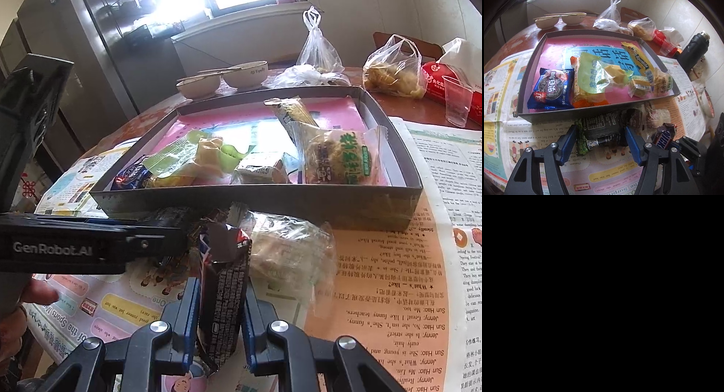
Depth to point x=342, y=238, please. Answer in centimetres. 14.3 cm
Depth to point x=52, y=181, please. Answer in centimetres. 135.9 cm
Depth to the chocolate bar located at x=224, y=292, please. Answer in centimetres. 9.3 cm
